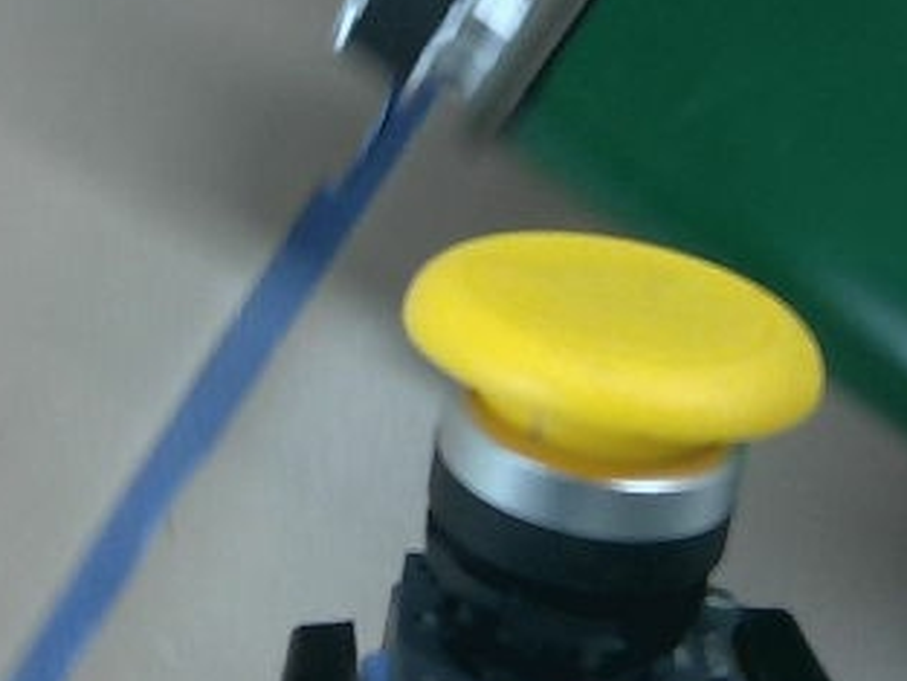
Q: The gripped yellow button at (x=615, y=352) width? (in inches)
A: 1.6 inches
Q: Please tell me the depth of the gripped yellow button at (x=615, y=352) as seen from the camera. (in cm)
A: 12.8 centimetres
